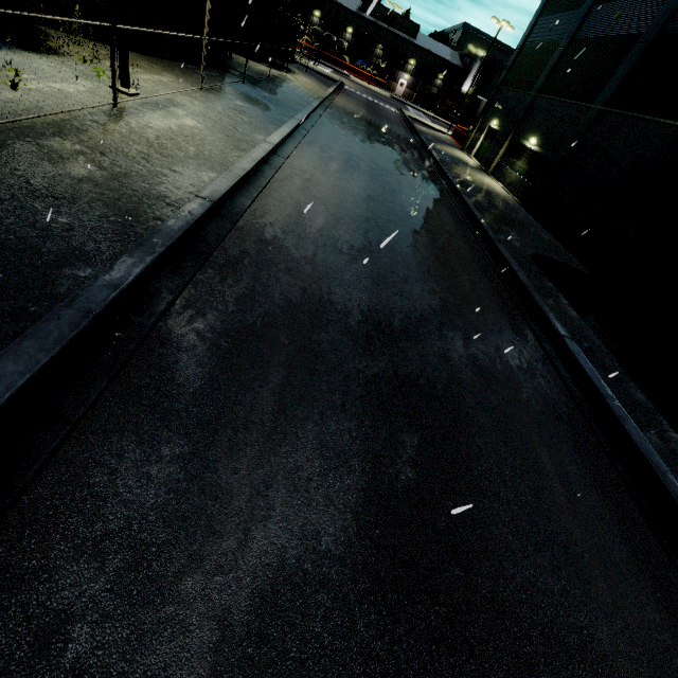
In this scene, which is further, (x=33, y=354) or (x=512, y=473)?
(x=512, y=473)

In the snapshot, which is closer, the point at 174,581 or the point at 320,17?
the point at 174,581

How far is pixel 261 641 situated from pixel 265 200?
287 inches

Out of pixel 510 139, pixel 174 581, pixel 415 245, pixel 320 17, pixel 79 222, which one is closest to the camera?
pixel 174 581

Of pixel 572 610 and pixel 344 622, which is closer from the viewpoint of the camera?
pixel 344 622

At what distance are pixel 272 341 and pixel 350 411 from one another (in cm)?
132

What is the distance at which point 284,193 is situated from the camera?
8117mm

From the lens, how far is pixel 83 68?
357 inches

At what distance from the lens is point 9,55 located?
7805 millimetres

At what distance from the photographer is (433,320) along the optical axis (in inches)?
246

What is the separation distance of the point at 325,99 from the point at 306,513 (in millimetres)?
26173

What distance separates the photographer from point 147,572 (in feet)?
7.50

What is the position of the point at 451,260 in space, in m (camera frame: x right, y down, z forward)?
(2.99, -2.09, 8.98)

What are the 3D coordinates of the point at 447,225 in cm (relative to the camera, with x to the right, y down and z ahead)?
(363, -380, 1132)

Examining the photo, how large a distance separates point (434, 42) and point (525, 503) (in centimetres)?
8769

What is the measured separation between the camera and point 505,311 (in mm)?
7754

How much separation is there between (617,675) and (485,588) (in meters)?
1.25

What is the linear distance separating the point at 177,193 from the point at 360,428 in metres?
5.88

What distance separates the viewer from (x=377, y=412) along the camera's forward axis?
13.4ft

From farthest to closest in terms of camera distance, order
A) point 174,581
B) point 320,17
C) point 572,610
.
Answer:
point 320,17, point 572,610, point 174,581

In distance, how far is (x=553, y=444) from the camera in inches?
192

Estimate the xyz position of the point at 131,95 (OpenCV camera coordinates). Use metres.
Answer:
(-5.39, -6.33, 8.82)

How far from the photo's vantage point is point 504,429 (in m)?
4.72
